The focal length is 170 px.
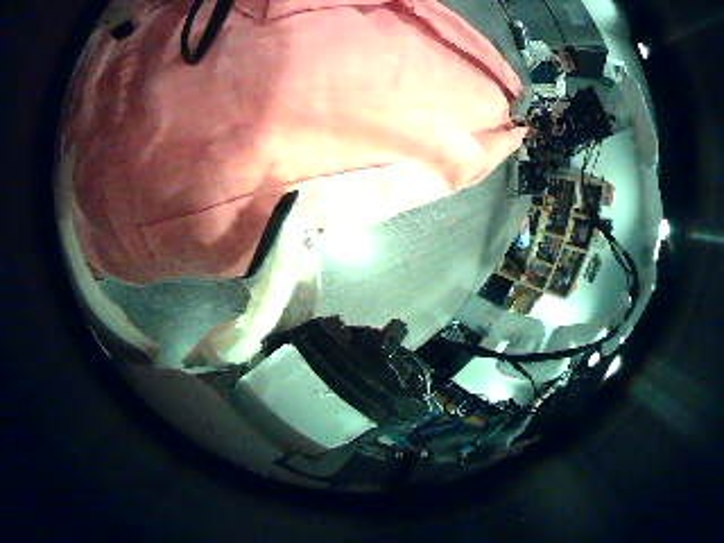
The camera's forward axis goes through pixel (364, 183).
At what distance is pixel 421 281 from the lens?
171mm

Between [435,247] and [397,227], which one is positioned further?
[435,247]

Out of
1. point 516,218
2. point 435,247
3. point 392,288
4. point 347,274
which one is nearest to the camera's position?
point 347,274

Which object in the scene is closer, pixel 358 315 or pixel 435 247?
pixel 358 315

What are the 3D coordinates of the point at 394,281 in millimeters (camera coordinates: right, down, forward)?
(28, 93, 147)

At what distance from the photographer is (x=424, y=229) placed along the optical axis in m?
0.156

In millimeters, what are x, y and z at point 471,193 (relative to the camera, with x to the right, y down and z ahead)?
(139, 13, 200)

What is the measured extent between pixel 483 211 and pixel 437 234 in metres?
0.122

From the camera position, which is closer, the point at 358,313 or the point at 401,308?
the point at 358,313

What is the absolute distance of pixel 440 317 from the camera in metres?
0.231

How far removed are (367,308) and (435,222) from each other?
106mm

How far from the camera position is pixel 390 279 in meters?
0.143

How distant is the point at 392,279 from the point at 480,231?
19.1cm

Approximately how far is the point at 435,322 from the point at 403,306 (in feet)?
0.460

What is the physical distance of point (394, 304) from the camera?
0.154 m

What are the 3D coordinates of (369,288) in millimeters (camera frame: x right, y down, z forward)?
(4, 90, 132)

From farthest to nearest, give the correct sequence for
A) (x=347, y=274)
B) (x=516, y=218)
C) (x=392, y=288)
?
(x=516, y=218)
(x=392, y=288)
(x=347, y=274)

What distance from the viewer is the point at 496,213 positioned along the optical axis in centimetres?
27.4

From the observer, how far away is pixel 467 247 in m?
0.221

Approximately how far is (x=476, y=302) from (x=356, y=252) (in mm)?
498

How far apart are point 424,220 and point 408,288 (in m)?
0.077

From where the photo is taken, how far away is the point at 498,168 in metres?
0.249

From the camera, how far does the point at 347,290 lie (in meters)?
0.120
